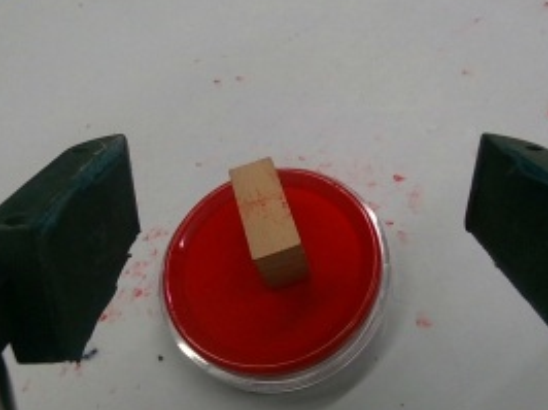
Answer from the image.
Input: Could a parallel gripper set to 1 in close around the small tan wooden block at pixel (279,256)?
Output: yes
